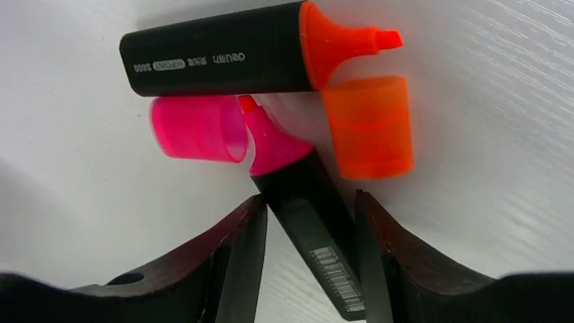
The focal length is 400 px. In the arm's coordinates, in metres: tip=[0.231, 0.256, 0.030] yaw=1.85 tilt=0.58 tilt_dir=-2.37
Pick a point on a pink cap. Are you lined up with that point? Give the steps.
Pink cap: at (194, 126)
Going straight down, the gripper lands at: (310, 201)
Offset right in the picture ≈ -0.041 m
Offset up in the picture ≈ 0.027 m
Picture right, in the arm's axes = (cos(yaw), sin(yaw)) = (cos(1.85), sin(1.85)) = (-0.276, 0.961)
Picture up, in the arm's axes = (-sin(yaw), cos(yaw)) = (-0.961, -0.276)
Move = offset right × picture right + offset up × picture up = -0.041 × (-0.276, 0.961) + 0.027 × (-0.961, -0.276) = (-0.015, -0.047) m
New position = tip + move = (0.231, 0.256) + (-0.015, -0.047) = (0.216, 0.209) m
Distance to move = √((-0.015)² + (-0.047)²) = 0.049 m
Lined up (within 0.02 m)? 0.049 ≥ 0.02, so no
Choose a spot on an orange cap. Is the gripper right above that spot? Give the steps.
Orange cap: at (368, 112)
Going straight down, the gripper lands at: (310, 201)
Offset right in the picture ≈ 0.022 m
Offset up in the picture ≈ 0.037 m
Picture right, in the arm's axes = (cos(yaw), sin(yaw)) = (cos(1.85), sin(1.85)) = (-0.276, 0.961)
Picture up, in the arm's axes = (-sin(yaw), cos(yaw)) = (-0.961, -0.276)
Move = offset right × picture right + offset up × picture up = 0.022 × (-0.276, 0.961) + 0.037 × (-0.961, -0.276) = (-0.042, 0.011) m
New position = tip + move = (0.231, 0.256) + (-0.042, 0.011) = (0.189, 0.267) m
Distance to move = √((-0.042)² + 0.011²) = 0.043 m
Lined up (within 0.02 m)? 0.043 ≥ 0.02, so no
